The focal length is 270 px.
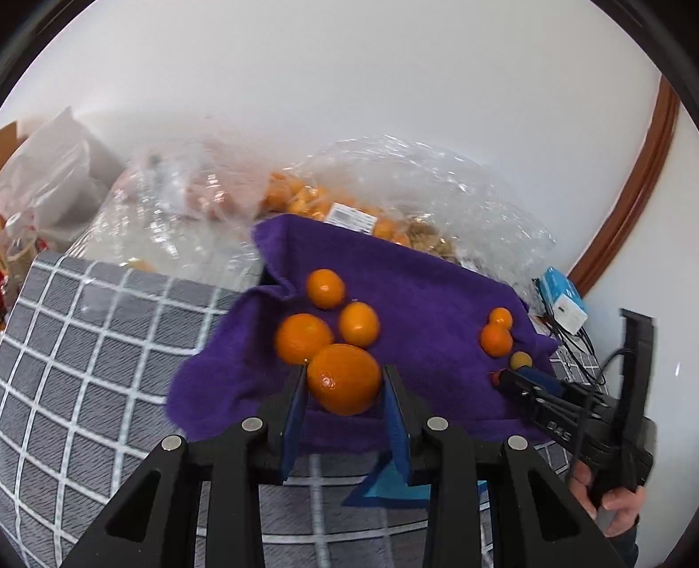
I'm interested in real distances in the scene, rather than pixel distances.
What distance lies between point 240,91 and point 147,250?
0.269 meters

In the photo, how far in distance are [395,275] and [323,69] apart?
301 mm

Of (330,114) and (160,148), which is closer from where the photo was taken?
(160,148)

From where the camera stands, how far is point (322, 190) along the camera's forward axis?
332 mm

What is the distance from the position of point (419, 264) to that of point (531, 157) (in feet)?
1.101

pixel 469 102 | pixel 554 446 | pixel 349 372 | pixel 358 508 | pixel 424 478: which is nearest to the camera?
pixel 424 478

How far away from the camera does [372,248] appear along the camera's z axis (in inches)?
11.49

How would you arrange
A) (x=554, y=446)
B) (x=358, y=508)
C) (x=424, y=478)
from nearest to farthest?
(x=424, y=478), (x=358, y=508), (x=554, y=446)

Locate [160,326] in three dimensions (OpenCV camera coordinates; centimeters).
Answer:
(-13.9, 2.9, 16.3)

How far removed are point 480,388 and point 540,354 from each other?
0.111 metres

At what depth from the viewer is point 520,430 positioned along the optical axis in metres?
0.167

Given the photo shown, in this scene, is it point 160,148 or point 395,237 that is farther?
point 395,237

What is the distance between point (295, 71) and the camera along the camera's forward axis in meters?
0.288

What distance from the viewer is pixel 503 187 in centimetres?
41.4

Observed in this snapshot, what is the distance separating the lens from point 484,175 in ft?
1.299

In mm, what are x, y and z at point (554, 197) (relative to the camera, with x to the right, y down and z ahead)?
(421, -187, 423)

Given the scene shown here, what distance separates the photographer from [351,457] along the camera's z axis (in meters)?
0.150

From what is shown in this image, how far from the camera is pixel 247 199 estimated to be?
24.9 centimetres

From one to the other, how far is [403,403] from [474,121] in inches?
17.08

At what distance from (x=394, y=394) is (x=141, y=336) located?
17.6 cm

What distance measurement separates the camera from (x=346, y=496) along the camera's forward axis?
5.05 inches

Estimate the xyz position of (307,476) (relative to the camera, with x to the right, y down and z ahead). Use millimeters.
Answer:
(-25, 114, 132)

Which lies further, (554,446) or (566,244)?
(566,244)
